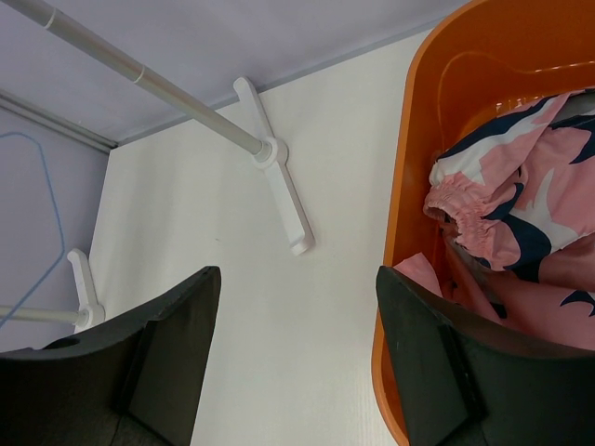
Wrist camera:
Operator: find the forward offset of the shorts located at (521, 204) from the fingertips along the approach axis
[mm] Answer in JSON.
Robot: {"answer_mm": 114}
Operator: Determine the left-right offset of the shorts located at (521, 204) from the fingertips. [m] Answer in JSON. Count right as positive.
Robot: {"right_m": 0.175}
